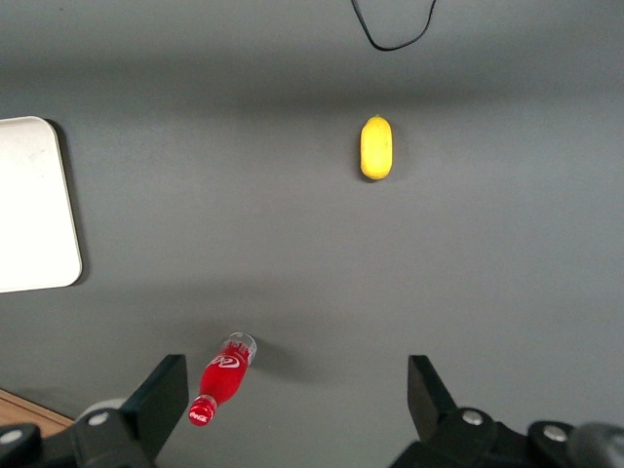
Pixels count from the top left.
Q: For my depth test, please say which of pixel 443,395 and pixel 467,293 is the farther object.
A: Pixel 467,293.
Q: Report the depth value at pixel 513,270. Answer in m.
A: 0.582 m.
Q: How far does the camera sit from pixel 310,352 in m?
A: 0.609 m.
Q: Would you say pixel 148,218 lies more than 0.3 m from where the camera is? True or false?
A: True.
